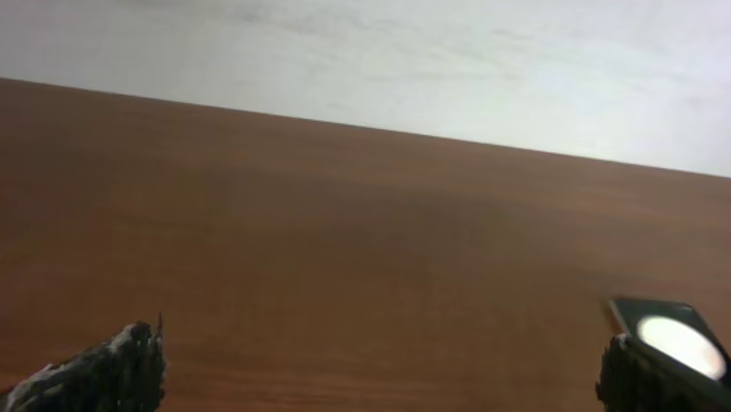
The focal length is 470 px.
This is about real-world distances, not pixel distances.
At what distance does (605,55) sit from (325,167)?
14.49 inches

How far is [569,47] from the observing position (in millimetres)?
553

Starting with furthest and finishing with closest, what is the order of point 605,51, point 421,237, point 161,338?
point 605,51 → point 421,237 → point 161,338

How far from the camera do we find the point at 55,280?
0.341 metres

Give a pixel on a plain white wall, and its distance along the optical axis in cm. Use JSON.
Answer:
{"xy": [390, 16], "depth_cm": 55.0}

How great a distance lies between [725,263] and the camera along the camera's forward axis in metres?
0.447

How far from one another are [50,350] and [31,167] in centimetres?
24.4

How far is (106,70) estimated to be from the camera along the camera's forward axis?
2.000 feet

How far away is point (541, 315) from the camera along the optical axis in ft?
1.179

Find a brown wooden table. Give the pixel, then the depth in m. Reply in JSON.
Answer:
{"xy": [360, 219], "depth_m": 0.443}

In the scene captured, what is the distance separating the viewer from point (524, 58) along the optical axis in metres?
0.564

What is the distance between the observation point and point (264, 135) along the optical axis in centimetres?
57.1

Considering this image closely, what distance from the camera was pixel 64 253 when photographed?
1.195 ft

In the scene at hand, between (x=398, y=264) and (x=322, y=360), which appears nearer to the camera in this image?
(x=322, y=360)

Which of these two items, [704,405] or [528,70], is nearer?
[704,405]

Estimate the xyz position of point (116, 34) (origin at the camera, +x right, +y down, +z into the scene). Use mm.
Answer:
(-304, -211, 584)

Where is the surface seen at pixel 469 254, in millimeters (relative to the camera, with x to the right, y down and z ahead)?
(93, 43, 417)

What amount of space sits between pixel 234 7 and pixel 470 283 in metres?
0.421

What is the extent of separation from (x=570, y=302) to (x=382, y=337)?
164 mm
